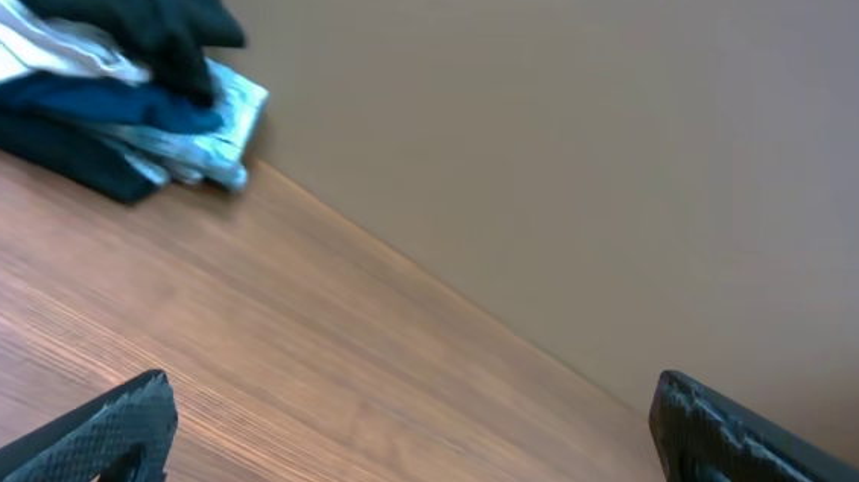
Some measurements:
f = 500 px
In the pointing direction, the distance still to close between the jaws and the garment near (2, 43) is 266 mm.
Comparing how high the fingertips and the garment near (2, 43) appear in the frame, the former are lower.
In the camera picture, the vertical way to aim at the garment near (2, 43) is up.
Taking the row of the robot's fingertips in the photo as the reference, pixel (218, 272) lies above it.
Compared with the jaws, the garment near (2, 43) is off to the left.
